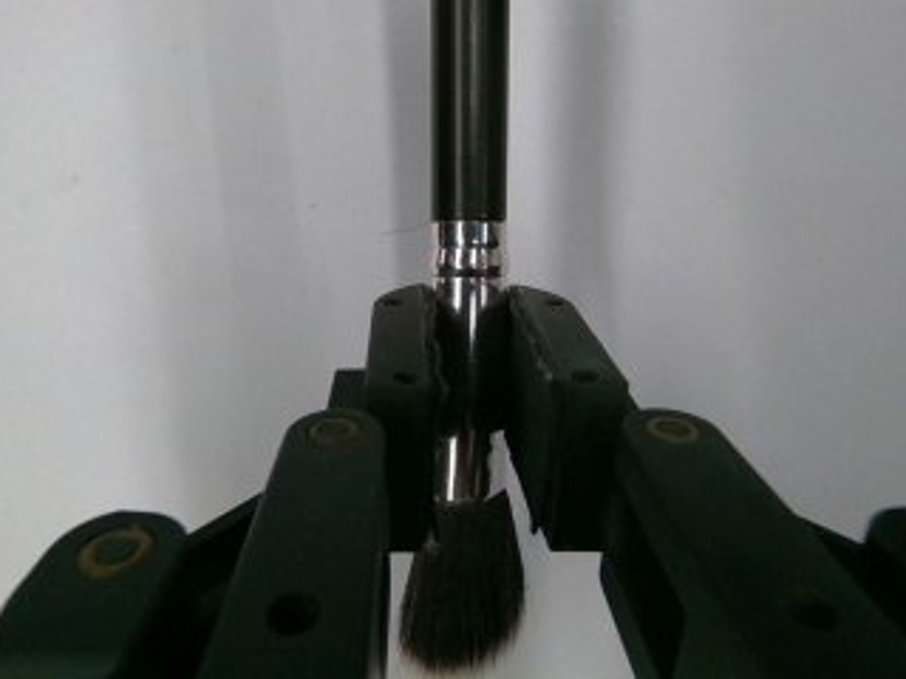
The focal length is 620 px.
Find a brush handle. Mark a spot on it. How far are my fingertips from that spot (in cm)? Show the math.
Where the fingertips would meet: at (482, 350), depth ≈ 11.2 cm
Brush handle: at (462, 148), depth ≈ 8.6 cm
Forward = object depth - fingertip depth = 8.6 - 11.2 = -2.6 cm
Right of the fingertips ≈ -0.5 cm
Down from the fingertips ≈ -2.9 cm
Distance = sqrt(forward^2 + right^2 + down^2) = sqrt((-2.6)^2 + (-0.5)^2 + (-2.9)^2) = 3.9 cm
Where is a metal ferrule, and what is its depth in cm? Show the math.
Position in the image: (471, 247)
Edges: (471, 222), (471, 499)
Apparent span = 499 - 222 = 277 px
Physical span ≈ 4.0 cm
Depth = focal length * physical span / apparent span = 620 * 4.0 / 277 = 9.0 cm
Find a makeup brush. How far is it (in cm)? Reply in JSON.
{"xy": [462, 598], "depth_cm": 8.8}
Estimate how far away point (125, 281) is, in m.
0.156
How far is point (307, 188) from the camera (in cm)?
14.8
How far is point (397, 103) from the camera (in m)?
0.143
